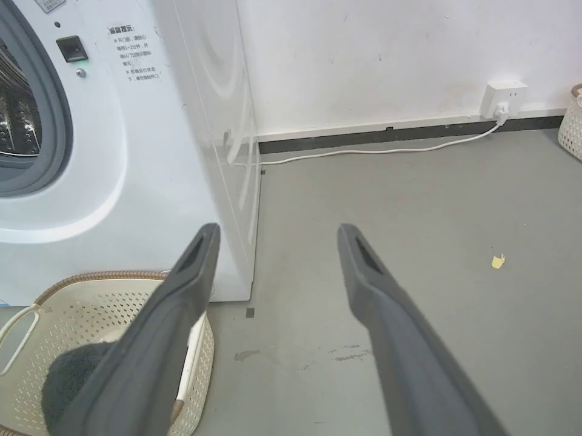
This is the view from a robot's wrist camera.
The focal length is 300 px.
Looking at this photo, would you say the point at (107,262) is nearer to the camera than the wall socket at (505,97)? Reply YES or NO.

YES

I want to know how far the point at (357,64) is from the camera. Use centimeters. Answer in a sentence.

Looking through the camera, the point at (357,64) is about 76.0 cm away.

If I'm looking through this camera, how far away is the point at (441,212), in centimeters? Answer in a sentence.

The point at (441,212) is at a depth of 72.4 cm.

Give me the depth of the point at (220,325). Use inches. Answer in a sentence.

The point at (220,325) appears at a camera distance of 22.2 in.

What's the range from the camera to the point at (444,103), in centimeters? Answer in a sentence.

Looking through the camera, the point at (444,103) is about 84.6 cm away.

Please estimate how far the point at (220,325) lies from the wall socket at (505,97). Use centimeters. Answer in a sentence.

The straight-line distance between the point at (220,325) and the wall socket at (505,97) is 91.8 cm.

